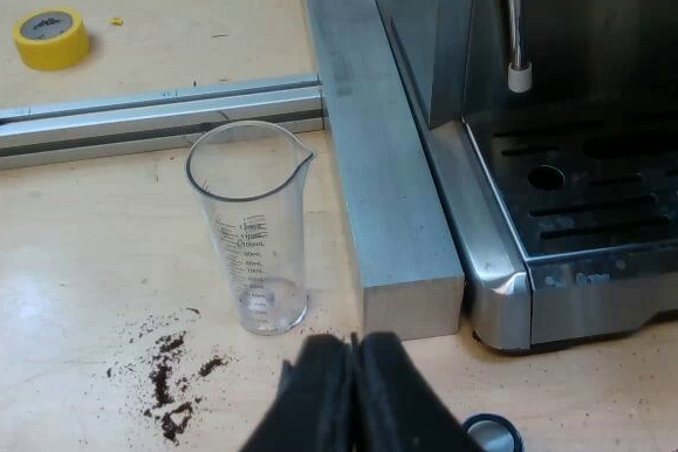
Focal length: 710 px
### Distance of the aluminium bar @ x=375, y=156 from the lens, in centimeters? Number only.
40.8

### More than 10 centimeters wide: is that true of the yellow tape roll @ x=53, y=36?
no

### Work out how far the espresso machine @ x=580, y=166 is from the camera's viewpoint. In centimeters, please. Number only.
38.6

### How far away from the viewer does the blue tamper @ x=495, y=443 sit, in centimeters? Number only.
32.3

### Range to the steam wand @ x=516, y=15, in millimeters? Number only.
365

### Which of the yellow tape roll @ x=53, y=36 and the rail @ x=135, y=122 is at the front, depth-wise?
rail

